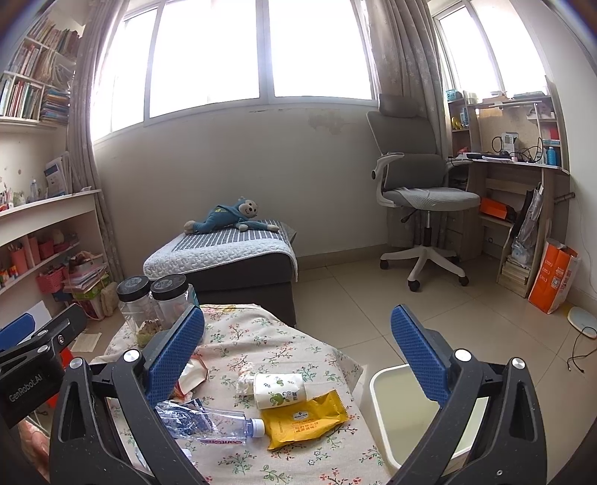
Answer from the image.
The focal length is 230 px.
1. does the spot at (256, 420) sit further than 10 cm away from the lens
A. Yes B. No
A.
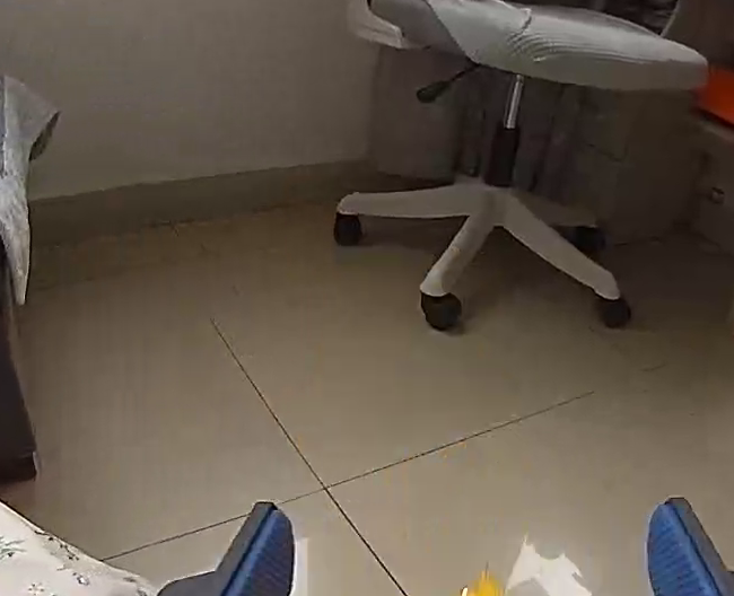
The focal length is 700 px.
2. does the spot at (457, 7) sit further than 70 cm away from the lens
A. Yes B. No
A.
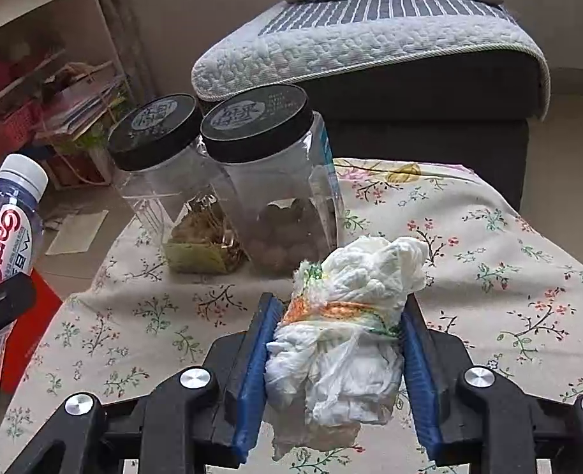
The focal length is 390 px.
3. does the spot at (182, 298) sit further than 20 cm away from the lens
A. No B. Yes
B.
